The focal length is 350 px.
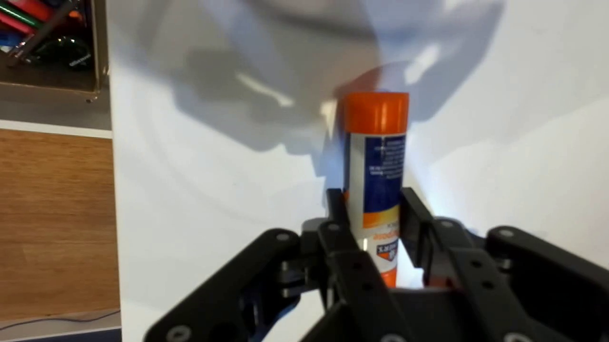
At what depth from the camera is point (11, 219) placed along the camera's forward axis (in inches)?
39.29

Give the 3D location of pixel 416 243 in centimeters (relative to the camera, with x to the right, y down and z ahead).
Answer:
(4.4, 2.8, 14.1)

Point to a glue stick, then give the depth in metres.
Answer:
(380,161), 0.148 metres

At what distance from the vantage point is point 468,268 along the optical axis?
0.096m

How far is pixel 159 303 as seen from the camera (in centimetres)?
23.0

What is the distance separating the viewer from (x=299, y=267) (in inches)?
4.66

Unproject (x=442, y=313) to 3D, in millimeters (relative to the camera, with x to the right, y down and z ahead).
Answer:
(34, 35, 88)

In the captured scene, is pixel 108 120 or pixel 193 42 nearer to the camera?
pixel 193 42

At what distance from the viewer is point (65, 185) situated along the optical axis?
0.966 meters

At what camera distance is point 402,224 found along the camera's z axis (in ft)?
0.523

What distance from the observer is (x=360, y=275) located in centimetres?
9.3

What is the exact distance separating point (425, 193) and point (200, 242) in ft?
0.456

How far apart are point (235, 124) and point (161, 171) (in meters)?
0.043

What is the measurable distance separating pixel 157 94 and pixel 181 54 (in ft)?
0.065

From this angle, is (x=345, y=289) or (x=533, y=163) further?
(x=533, y=163)

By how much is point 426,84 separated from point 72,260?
1329mm

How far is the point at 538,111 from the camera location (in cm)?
19.6

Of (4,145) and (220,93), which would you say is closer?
(220,93)
